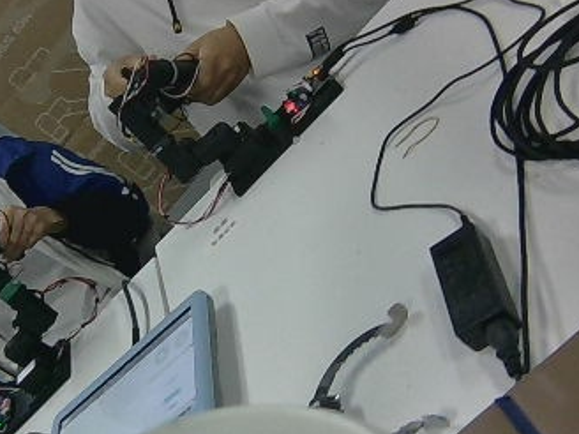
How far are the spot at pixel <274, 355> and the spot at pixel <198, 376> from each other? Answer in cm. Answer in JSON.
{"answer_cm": 8.6}
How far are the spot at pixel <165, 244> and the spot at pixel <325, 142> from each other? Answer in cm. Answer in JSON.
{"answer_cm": 30.8}
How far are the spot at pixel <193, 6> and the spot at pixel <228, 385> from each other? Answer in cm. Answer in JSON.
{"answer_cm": 72.9}
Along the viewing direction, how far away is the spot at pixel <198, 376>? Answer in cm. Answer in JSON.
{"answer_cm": 86.7}
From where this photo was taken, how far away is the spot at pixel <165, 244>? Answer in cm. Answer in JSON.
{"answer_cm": 119.7}
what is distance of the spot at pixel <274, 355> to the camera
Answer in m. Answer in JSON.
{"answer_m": 0.856}
